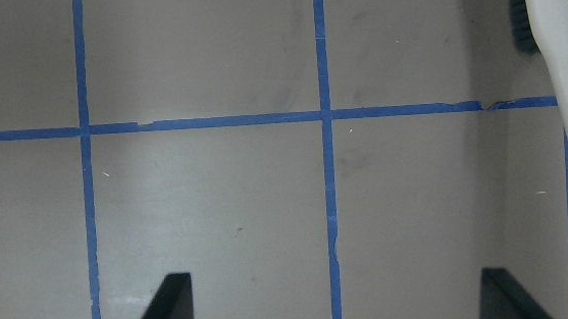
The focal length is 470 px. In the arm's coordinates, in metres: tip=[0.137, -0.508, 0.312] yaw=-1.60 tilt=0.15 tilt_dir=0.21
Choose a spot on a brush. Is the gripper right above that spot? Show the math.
Brush: pixel (543, 17)
Going straight down, the gripper lands at: (323, 183)
Offset right in the picture ≈ 0.194 m
Offset up in the picture ≈ 0.148 m
Picture right, in the arm's axes = (cos(yaw), sin(yaw)) = (cos(-1.60), sin(-1.60)) = (-0.029, -1.000)
Picture up, in the arm's axes = (-sin(yaw), cos(yaw)) = (1.000, -0.029)
Move = offset right · picture right + offset up · picture up = 0.194 · (-0.029, -1.000) + 0.148 · (1.000, -0.029) = (0.142, -0.198) m
Target = tip + move = (0.137, -0.508) + (0.142, -0.198) = (0.279, -0.706) m
Length of the move = √(0.142² + (-0.198)²) = 0.244 m
Lined up (within 0.02 m)? 0.244 ≥ 0.02, so no
